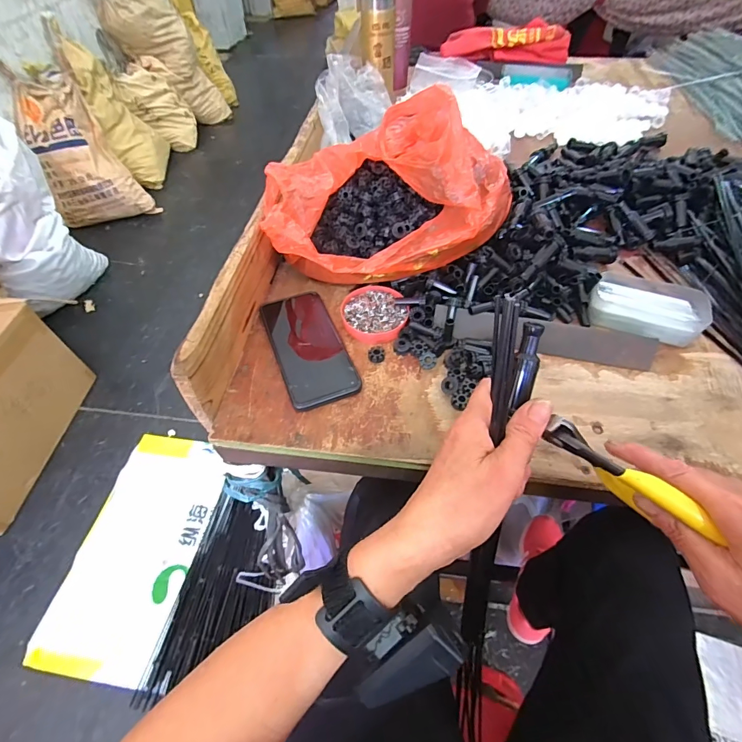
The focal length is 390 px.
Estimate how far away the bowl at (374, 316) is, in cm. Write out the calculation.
Endpoints: (340, 311), (408, 311)
Actual span ≈ 8.4 cm
Span in the image = 408 - 340 = 68 px
Distance from the camera = focal length * actual span / span in the image = 390 * 8.4 / 68 = 48.2 cm
